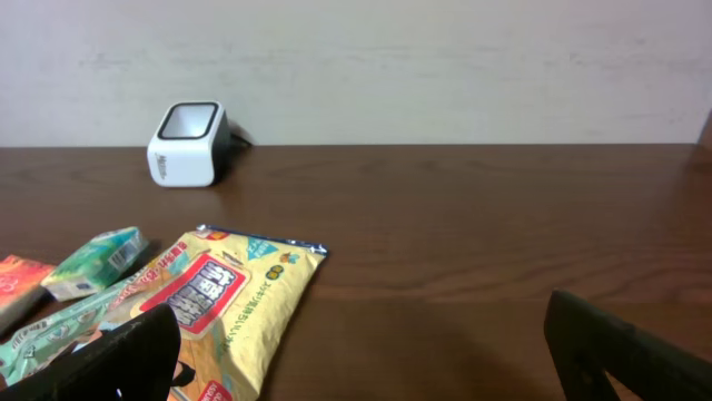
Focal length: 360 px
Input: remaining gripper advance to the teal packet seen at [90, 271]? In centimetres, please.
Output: 17.8
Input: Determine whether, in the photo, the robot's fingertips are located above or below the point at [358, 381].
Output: above
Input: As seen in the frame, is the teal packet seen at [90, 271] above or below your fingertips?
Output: above
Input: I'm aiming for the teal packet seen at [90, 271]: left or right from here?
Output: left
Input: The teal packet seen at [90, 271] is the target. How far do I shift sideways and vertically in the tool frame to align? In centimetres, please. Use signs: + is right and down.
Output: (-22.5, 11.1)
